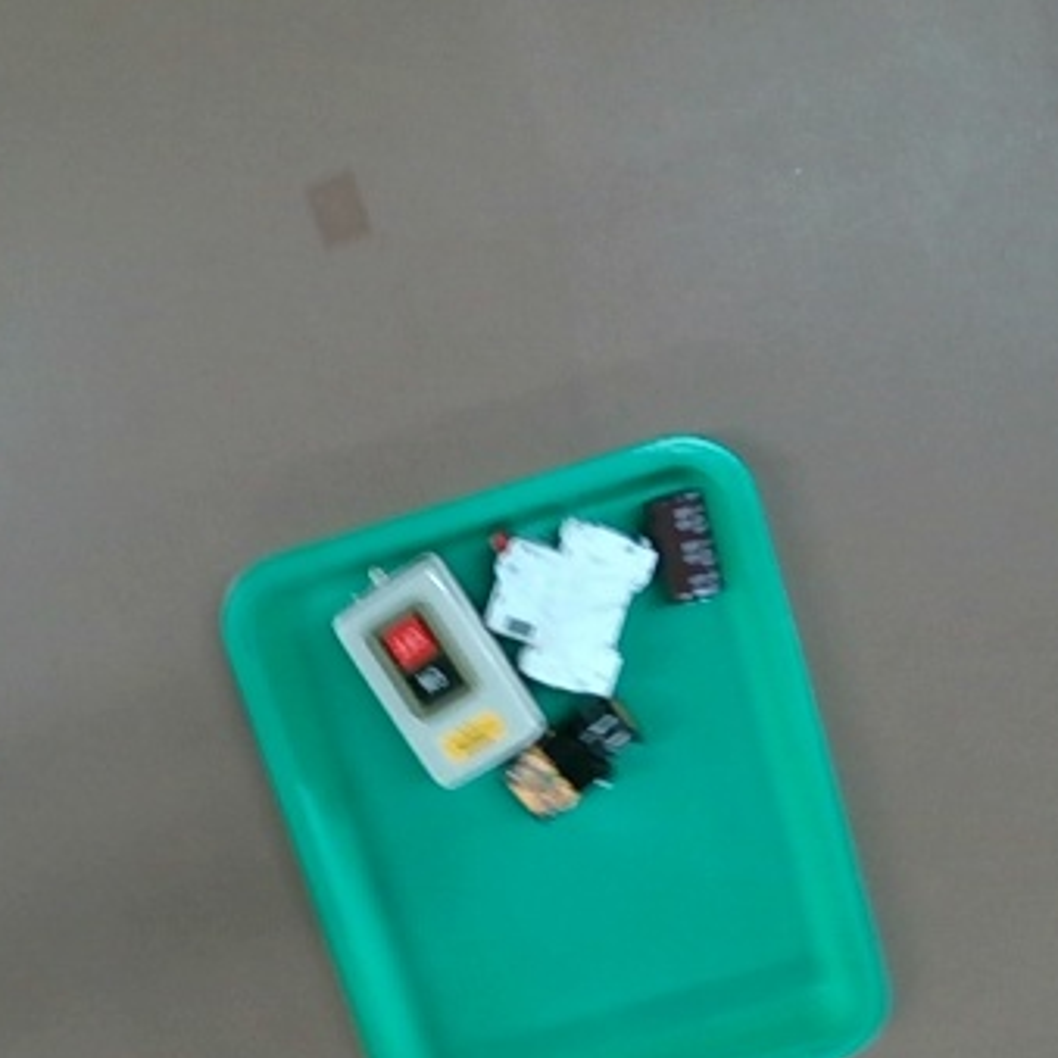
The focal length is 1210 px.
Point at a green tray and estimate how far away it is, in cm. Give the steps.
Position in the image: (666, 944)
Edges: (308, 875), (818, 729)
Size in pixels = sqrt((818 - 308)^2 + (875 - 729)^2) = 530 px
Physical size: about 26.3 cm
Depth = focal length * physical size / size in pixels = 1210 * 26.3 / 530 = 60.0 cm
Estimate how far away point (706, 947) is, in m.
0.64
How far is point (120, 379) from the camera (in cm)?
58.7
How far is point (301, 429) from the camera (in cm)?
58.9
